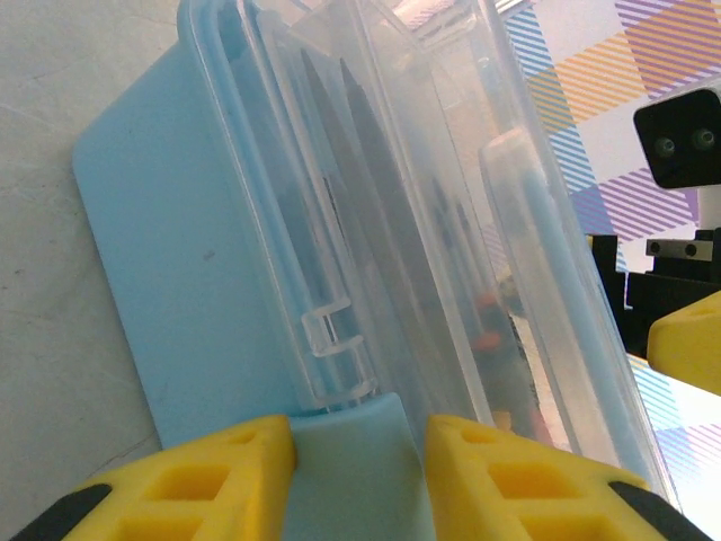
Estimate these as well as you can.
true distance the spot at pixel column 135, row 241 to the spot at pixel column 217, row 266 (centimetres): 3.4
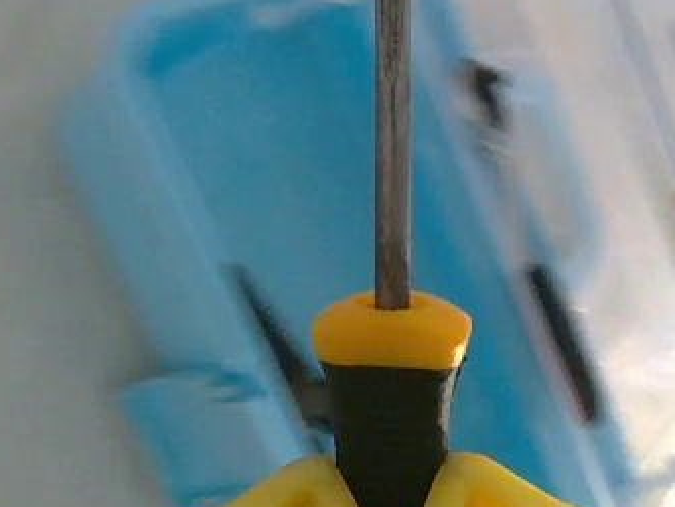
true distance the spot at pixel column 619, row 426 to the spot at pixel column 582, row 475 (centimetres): 3.4
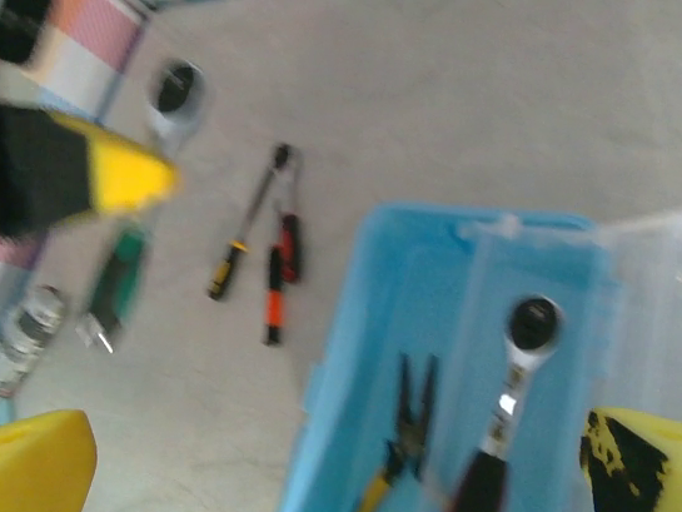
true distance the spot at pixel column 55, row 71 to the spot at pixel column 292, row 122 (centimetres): 44.8
